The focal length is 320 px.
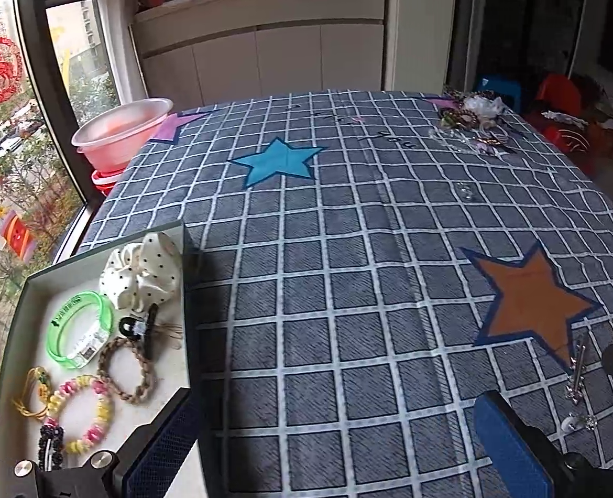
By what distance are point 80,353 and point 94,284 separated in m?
0.093

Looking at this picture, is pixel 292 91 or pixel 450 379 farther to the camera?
pixel 292 91

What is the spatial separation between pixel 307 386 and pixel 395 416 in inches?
2.45

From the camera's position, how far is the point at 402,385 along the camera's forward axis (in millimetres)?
196

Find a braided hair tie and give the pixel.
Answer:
[126, 370]

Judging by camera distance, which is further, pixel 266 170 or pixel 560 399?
pixel 266 170

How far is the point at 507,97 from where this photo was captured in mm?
1354

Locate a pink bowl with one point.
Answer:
(123,129)

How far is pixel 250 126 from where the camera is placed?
1.688ft

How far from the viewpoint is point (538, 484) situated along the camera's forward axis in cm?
4.7

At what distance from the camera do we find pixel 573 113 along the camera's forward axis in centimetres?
127.2

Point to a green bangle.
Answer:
[80,328]

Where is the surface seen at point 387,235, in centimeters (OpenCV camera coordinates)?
(7.5, -1.4, 29.6)

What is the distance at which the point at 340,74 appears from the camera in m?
1.393

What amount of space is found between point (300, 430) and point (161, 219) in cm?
28.1

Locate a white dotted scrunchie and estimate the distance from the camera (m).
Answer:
[139, 274], 0.237 m

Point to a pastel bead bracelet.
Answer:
(82, 418)

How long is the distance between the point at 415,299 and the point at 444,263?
0.052 meters

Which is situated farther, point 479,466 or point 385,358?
point 385,358

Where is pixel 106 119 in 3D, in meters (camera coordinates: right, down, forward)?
(-0.815, -0.556, 1.062)

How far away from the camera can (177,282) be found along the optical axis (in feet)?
0.805

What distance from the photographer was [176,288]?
0.246 meters
